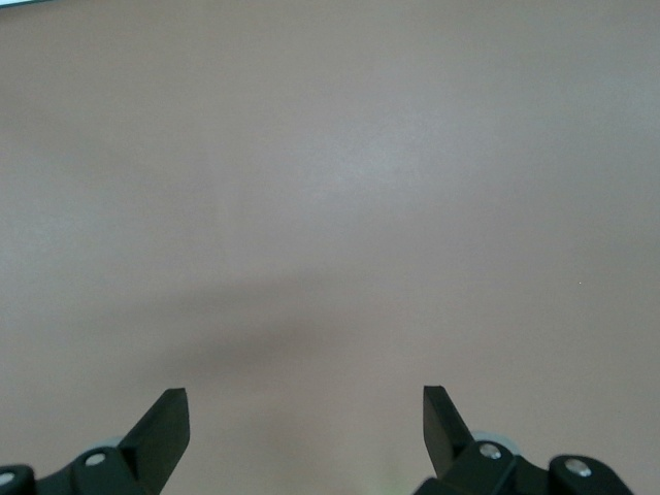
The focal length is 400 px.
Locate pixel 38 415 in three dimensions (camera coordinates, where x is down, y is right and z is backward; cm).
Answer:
(28.4, -50.2, -67.5)

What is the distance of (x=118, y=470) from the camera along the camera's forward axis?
0.103 m

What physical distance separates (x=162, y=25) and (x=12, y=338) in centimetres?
56.8

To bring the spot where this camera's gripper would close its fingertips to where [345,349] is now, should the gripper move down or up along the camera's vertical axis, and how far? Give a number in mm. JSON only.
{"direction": "down", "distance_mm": 109}

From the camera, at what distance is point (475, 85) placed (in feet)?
2.076

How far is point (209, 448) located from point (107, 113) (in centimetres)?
58.1

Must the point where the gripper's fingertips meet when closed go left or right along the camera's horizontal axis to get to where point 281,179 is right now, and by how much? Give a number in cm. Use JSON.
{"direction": "left", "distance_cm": 7.2}

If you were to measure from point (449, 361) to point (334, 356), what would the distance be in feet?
0.641

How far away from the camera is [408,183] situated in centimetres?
64.8

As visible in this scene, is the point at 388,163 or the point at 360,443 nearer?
the point at 388,163

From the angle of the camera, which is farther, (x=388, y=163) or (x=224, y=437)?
(x=224, y=437)

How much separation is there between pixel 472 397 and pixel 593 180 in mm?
415

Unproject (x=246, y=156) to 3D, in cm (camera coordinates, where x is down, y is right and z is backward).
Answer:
(-14.9, -13.7, -63.8)

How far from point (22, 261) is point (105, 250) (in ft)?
0.457

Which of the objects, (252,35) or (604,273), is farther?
(604,273)

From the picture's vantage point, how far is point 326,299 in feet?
2.176

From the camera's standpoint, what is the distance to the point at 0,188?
2.078ft

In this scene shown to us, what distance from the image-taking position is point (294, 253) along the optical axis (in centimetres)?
65.4

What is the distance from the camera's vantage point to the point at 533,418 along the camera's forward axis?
0.692m

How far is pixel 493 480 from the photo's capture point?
94 millimetres

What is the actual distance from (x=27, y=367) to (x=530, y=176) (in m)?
0.897

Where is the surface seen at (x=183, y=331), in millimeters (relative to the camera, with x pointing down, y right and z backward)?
(138, -250, -664)

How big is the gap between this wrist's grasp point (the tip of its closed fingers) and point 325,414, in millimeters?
568

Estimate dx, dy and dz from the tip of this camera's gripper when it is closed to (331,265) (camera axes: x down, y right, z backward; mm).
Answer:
(-33, 9, -494)

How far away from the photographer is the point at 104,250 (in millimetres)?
647
